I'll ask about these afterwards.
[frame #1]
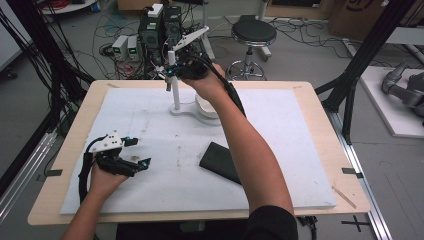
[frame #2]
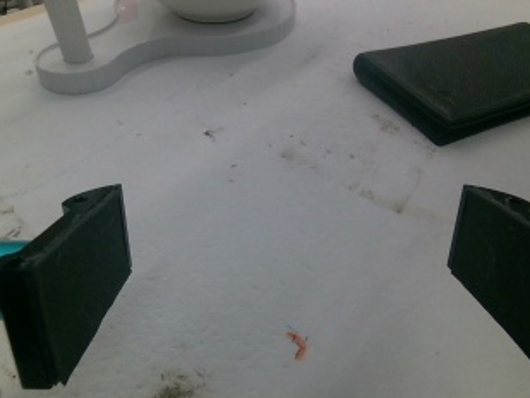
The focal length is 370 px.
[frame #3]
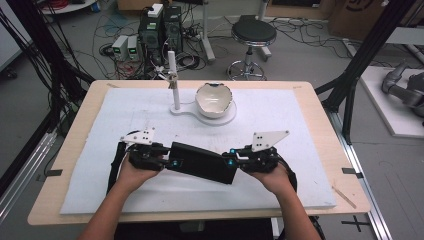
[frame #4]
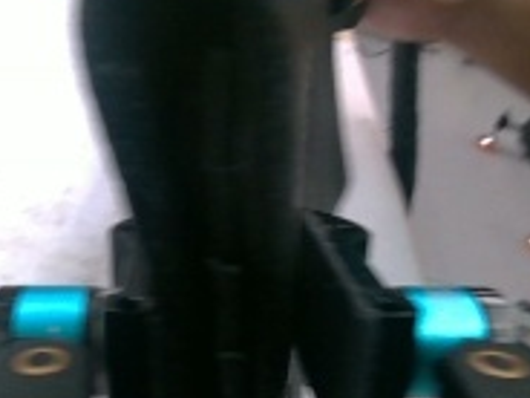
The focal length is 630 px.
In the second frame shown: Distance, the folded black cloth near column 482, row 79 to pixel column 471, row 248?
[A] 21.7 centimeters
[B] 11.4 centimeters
A

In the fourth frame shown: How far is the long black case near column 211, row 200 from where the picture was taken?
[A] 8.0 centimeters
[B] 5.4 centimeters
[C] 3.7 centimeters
A

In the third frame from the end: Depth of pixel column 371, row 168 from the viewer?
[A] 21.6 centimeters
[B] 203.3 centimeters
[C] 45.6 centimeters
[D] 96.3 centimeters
A

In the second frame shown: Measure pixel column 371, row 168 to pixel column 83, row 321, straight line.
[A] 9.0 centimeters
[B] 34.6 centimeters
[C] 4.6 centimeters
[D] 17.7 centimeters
D

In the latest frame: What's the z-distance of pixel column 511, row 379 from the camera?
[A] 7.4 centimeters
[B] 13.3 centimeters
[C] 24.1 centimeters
A

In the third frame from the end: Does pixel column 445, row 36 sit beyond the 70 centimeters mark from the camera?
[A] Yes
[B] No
B

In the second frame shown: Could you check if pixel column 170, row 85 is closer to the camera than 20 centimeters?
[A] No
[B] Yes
A

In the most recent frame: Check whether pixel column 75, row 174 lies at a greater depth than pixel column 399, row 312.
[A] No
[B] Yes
B

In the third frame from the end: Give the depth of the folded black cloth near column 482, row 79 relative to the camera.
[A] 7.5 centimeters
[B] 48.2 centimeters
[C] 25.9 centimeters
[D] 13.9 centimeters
C

